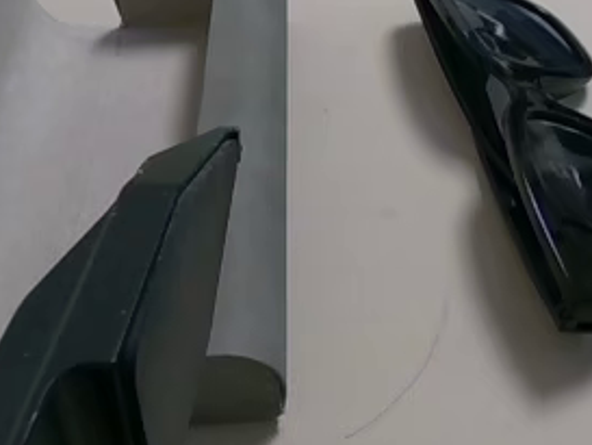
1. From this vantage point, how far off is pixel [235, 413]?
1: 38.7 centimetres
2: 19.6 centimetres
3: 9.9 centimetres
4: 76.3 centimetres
2
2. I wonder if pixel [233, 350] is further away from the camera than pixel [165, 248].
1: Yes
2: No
1
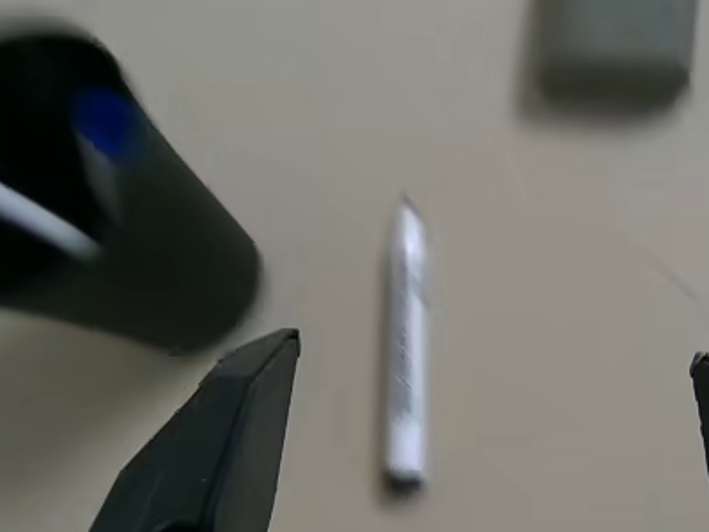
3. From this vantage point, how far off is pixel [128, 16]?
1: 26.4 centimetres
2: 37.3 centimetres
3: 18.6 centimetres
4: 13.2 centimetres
2
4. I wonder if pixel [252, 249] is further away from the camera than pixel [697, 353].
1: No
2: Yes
2
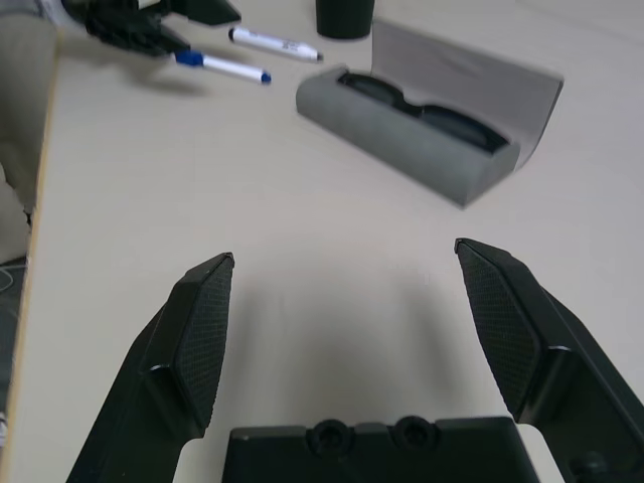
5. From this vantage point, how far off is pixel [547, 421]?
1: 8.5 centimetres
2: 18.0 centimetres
1
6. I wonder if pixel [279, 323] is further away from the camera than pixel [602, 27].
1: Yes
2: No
2
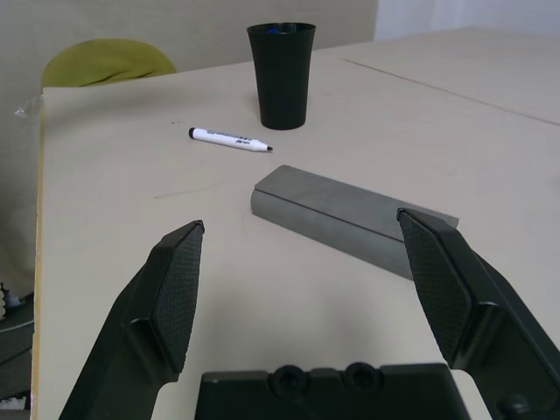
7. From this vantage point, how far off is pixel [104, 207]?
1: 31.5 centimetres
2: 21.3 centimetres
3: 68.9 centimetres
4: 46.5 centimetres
1
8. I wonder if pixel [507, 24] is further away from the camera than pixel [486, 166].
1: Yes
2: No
1
